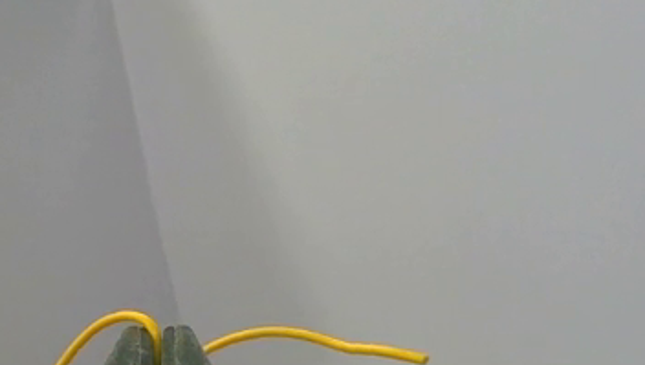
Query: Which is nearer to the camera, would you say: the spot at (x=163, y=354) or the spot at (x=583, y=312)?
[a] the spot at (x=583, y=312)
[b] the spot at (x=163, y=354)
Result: [b]
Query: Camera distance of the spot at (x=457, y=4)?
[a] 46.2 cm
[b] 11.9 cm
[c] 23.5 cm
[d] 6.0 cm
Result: [a]
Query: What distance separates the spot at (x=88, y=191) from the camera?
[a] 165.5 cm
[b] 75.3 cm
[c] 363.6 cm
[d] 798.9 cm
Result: [b]
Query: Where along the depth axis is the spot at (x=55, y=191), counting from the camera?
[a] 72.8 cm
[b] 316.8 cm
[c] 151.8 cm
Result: [a]
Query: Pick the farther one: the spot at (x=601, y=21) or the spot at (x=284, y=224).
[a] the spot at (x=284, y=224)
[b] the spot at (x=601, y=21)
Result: [a]
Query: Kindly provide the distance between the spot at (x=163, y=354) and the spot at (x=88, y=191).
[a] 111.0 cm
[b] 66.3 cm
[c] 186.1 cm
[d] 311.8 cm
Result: [b]
